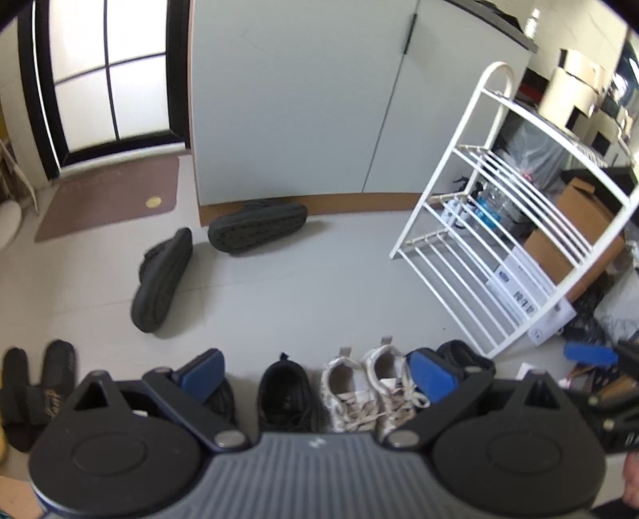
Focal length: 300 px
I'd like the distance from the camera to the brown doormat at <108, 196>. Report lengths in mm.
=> Depth: 850 millimetres.
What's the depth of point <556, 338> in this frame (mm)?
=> About 784 millimetres.
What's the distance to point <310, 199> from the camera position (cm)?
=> Estimated at 86.1 centimetres.
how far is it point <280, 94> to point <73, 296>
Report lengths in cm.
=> I'd say 74.7 centimetres.
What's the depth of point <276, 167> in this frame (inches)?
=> It's 28.8 inches away.
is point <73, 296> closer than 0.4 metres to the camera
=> No.
